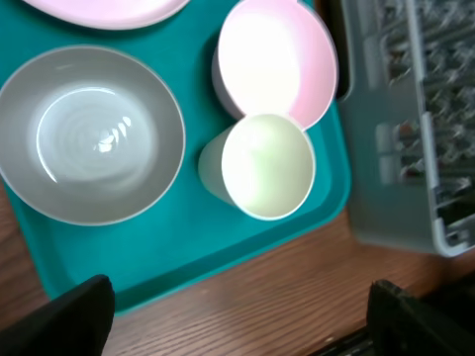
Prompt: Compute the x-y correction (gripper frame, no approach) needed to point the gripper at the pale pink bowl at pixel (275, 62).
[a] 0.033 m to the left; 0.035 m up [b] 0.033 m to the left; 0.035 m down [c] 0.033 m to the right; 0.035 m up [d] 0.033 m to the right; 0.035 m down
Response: [c] 0.033 m to the right; 0.035 m up

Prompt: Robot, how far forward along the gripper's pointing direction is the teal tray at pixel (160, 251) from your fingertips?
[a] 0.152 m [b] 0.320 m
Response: [a] 0.152 m

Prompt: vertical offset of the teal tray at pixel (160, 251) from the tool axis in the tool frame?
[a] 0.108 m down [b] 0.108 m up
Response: [a] 0.108 m down

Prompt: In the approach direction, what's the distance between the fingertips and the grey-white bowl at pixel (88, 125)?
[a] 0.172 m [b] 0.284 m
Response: [a] 0.172 m

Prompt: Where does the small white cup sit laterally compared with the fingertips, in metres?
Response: 0.014 m to the right.

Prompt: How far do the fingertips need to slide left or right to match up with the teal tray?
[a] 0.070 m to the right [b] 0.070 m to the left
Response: [b] 0.070 m to the left

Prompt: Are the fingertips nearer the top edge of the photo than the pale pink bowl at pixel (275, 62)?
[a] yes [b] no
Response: [b] no

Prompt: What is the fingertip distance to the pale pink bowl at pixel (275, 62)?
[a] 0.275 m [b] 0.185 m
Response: [a] 0.275 m

